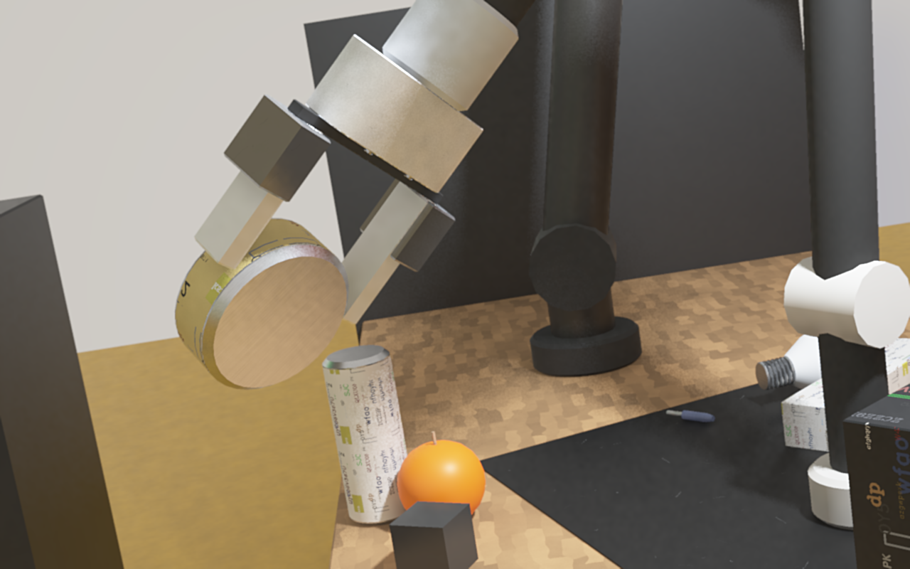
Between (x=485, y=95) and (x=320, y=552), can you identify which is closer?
(x=485, y=95)

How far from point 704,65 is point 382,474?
875 millimetres

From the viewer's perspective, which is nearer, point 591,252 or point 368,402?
point 368,402

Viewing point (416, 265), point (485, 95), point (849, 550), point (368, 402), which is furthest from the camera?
point (485, 95)

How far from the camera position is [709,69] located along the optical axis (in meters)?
1.704

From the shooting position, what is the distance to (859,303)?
861 mm

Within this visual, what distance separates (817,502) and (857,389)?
87 millimetres

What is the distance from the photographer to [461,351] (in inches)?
60.22

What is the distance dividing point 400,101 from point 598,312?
76.2 cm

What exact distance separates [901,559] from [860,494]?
3.6 centimetres

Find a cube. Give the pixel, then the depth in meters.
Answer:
(434,536), 0.915 meters

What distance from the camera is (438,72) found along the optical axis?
0.635 meters

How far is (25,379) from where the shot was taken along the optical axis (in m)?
2.122

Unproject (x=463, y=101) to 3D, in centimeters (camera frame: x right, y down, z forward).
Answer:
(0.4, -8.8, 64.8)

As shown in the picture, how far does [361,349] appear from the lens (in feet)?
3.442

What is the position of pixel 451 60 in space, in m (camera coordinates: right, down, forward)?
(-0.002, -0.106, 0.635)

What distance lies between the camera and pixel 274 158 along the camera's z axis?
0.608 metres

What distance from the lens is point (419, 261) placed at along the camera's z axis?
70.7cm
